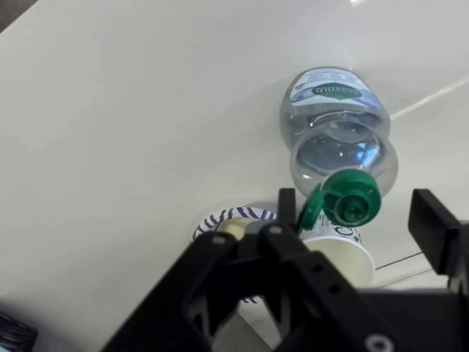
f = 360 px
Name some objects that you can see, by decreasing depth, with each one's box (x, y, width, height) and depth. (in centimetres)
1. striped paper plate: [192, 207, 84, 33]; 41.8 cm
2. white paper cup: [300, 212, 75, 76]; 31.9 cm
3. clear plastic soap bottle: [280, 67, 118, 130]; 22.3 cm

